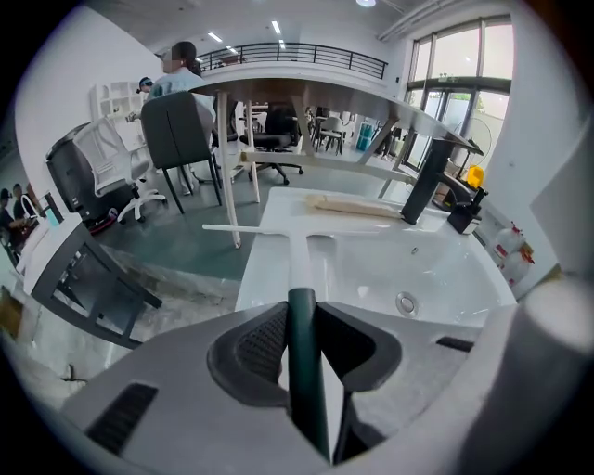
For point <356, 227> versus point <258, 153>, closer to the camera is point <356, 227>.
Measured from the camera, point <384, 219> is 25.0 cm away.
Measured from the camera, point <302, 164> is 67.4 cm away.
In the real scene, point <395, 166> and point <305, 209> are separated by 98.4 cm, point to point.
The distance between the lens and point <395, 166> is 81.4 cm.
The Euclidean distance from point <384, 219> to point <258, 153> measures 66.3 cm.
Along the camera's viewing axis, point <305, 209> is 24.2 cm out.
